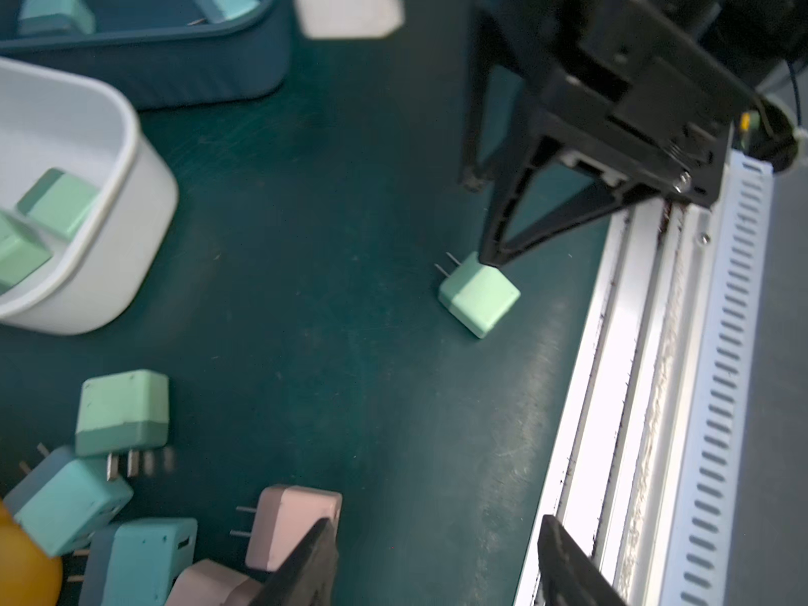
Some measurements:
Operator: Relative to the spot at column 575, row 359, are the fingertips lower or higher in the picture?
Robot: Lower.
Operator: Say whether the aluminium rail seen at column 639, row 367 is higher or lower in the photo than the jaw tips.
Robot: Higher.
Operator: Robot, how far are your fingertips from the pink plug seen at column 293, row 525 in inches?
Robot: 5.5
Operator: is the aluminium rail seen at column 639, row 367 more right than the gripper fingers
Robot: Yes.
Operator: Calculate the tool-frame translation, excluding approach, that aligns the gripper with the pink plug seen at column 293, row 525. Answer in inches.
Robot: left: 3.2 / down: 3.8
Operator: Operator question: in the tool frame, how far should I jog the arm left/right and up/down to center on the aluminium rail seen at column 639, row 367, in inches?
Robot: right: 6.0 / down: 2.1
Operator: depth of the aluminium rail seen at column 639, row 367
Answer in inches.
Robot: 10.0
